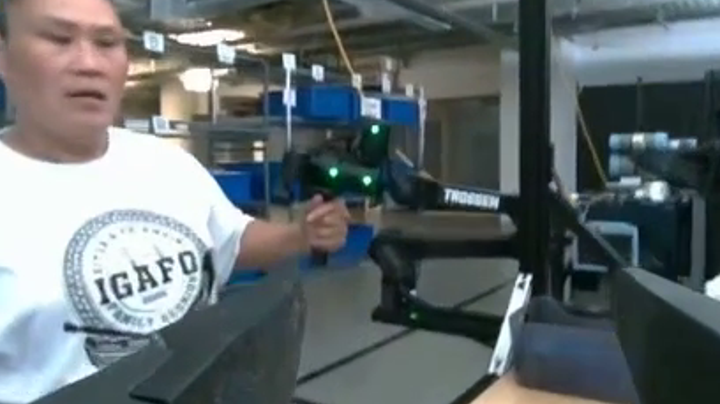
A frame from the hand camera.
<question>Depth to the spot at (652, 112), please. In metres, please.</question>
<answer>4.31 m</answer>
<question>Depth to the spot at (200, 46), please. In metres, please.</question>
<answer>4.44 m</answer>
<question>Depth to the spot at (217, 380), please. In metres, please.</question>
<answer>0.07 m</answer>
